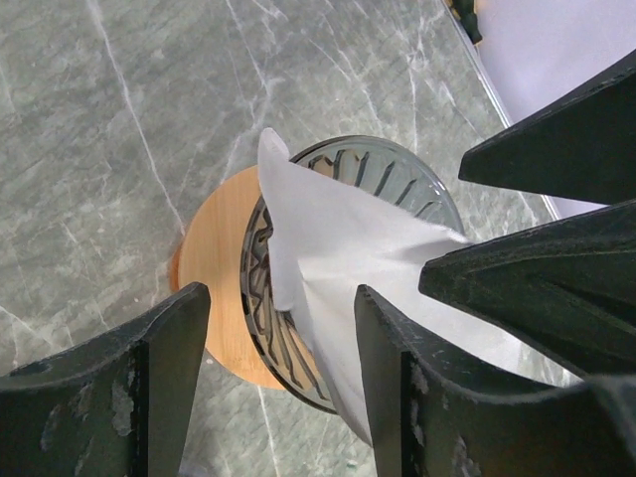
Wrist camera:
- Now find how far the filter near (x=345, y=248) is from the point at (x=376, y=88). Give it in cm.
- 33.4cm
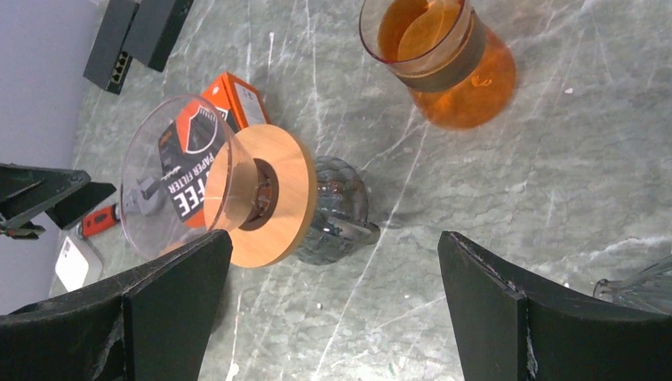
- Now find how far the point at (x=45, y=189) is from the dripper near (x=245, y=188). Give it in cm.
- 26.6cm
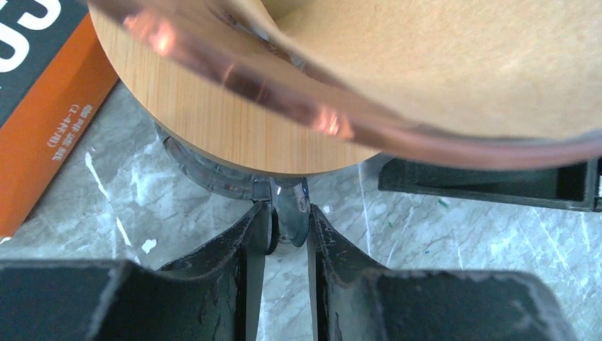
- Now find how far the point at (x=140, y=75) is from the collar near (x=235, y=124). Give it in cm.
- 2.9cm
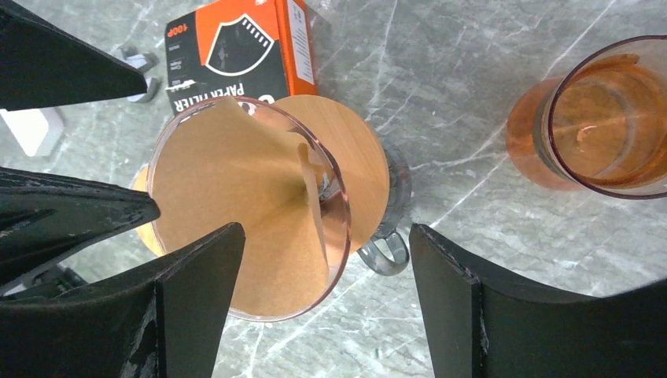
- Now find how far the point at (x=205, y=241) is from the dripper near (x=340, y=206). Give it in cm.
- 5.8cm
